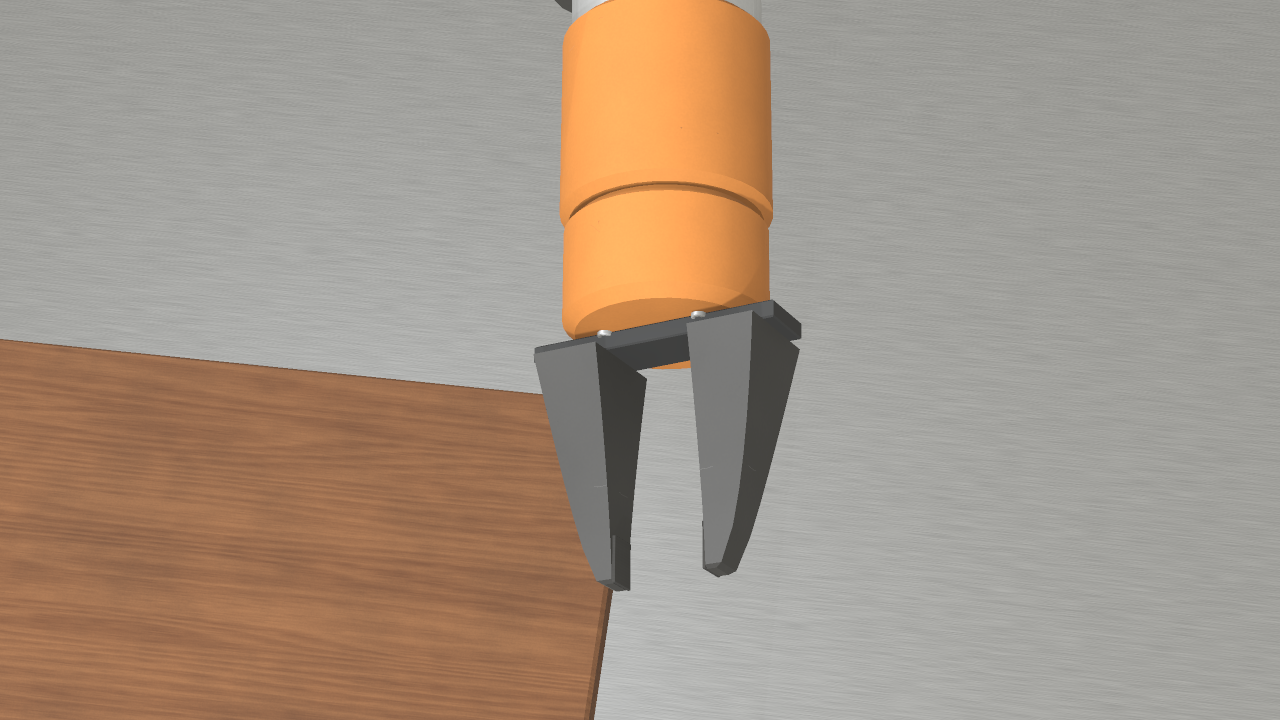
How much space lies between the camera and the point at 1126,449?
1.889 metres

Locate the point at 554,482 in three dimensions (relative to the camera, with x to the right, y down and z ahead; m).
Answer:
(-0.040, 0.057, 1.163)

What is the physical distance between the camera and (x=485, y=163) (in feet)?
6.694

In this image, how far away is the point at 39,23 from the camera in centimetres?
212.6

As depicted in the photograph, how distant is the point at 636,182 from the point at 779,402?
0.084m

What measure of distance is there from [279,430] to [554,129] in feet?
2.991

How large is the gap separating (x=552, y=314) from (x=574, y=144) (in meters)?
1.143

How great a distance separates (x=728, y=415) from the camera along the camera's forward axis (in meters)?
0.777

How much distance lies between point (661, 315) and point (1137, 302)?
48.16 inches

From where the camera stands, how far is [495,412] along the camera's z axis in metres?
1.184

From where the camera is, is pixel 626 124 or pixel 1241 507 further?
pixel 1241 507

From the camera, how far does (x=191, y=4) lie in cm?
213.5

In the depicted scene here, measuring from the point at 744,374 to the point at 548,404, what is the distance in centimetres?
7.0

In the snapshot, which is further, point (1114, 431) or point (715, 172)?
point (1114, 431)

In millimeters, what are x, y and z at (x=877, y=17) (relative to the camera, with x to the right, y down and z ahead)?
(201, -290, 2118)

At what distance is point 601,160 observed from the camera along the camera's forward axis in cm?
80.5

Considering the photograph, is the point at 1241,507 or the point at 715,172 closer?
the point at 715,172

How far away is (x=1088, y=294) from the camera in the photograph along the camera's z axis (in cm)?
196.4

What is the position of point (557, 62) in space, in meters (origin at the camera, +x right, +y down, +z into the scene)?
(-0.069, -0.249, 2.096)

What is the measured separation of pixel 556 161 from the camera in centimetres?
204.1

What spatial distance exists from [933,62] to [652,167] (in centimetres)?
133.0
